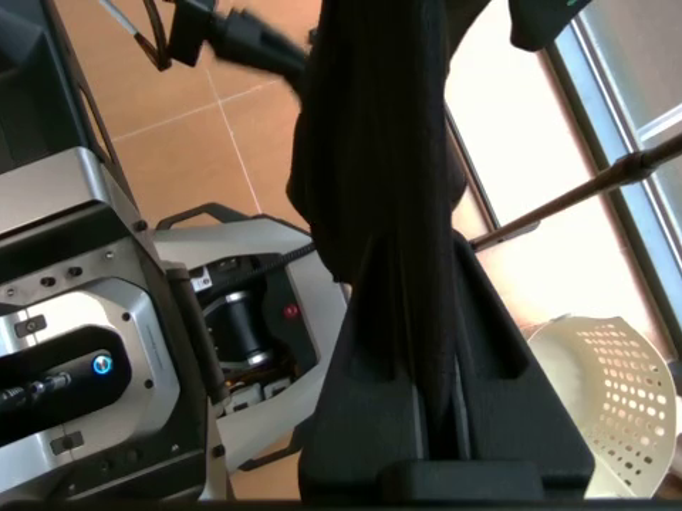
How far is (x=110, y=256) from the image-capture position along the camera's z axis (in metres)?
0.423

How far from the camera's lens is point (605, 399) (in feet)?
3.697

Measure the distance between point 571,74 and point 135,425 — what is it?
4.372ft

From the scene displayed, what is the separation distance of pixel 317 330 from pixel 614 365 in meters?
0.777

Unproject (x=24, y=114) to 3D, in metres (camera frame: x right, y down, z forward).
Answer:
(-0.267, -0.120, 0.409)

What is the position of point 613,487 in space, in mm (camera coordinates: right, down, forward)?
(609, 520, 960)

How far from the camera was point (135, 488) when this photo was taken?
1.312 ft

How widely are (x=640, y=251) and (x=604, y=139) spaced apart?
13.13 inches

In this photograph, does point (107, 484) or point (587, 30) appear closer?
point (107, 484)

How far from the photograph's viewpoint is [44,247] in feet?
1.381

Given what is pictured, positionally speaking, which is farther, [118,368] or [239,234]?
[239,234]

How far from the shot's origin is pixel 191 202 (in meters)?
1.297

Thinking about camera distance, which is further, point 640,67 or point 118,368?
point 640,67

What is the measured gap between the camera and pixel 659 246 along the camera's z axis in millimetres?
1202

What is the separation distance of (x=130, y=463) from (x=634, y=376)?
112.4 centimetres

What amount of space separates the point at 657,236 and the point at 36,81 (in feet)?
4.594

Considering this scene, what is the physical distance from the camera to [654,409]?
975 mm

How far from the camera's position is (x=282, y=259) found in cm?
102.4

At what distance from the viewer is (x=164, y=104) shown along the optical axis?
131.3cm

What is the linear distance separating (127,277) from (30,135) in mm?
143

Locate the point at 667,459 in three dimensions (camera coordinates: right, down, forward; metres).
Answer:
(0.689, 0.432, 0.896)
